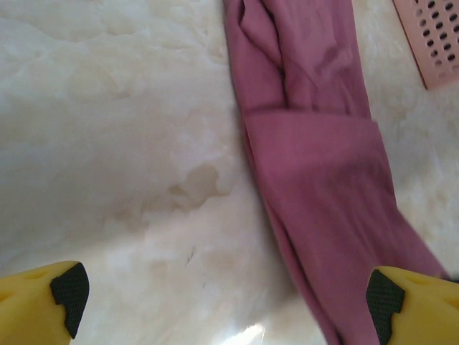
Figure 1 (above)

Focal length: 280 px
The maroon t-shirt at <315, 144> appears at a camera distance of 0.231 m.
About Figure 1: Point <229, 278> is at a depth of 0.191 m.
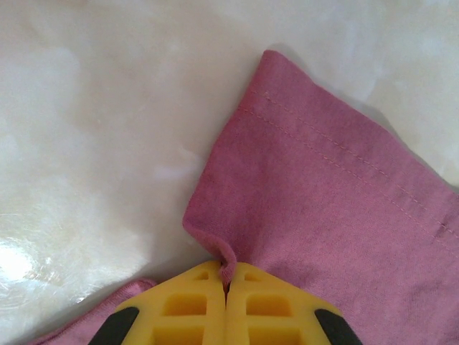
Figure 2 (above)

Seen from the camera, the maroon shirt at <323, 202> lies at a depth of 0.107 m.
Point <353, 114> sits 0.102 m from the camera.
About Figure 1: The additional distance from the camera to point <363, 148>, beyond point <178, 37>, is 0.053 m.
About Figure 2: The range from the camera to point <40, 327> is 0.099 m.
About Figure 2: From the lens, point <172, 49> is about 0.089 m away.
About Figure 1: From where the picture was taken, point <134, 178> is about 0.173 m away.
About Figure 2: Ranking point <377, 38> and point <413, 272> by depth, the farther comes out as point <413, 272>.
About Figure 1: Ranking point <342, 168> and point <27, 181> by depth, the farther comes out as point <342, 168>.
